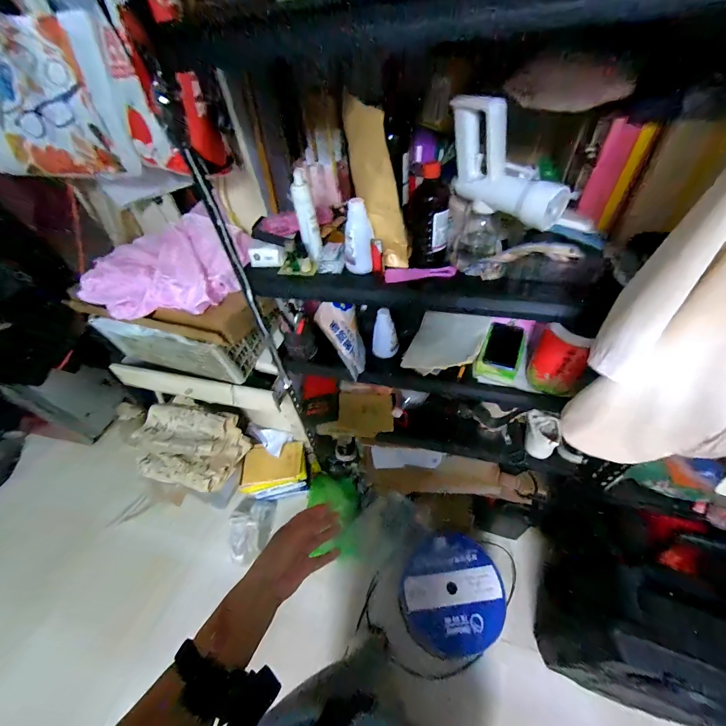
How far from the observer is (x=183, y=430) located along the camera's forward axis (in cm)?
121.4

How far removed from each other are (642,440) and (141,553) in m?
1.49

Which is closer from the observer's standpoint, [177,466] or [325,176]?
[325,176]

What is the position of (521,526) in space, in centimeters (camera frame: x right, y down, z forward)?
(57.3, 59.2, 114.8)

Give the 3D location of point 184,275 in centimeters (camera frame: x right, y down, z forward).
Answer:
(-50.0, -24.6, 88.8)

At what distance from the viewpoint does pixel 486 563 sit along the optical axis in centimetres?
97.7

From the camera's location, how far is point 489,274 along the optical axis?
0.59 metres

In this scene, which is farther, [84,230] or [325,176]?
[84,230]

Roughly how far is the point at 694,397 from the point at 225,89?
0.92 metres

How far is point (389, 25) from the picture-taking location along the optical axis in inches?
19.94

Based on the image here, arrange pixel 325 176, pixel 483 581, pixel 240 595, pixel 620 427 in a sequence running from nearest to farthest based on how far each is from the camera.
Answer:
1. pixel 240 595
2. pixel 620 427
3. pixel 325 176
4. pixel 483 581

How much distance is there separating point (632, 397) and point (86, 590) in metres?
1.61

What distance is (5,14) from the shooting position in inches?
24.81

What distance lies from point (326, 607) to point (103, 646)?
725 millimetres

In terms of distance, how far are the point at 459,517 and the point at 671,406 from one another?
0.95 meters

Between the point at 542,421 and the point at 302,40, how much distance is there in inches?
40.08

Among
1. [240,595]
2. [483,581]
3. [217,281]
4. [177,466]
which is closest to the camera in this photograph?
[240,595]

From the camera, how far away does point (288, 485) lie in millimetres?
1353

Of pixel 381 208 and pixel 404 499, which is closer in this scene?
pixel 381 208

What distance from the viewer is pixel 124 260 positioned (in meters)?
0.91

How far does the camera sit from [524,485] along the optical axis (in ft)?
3.25

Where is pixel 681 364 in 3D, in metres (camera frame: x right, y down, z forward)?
(0.402, 0.002, 0.401)

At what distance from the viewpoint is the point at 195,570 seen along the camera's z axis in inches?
46.95
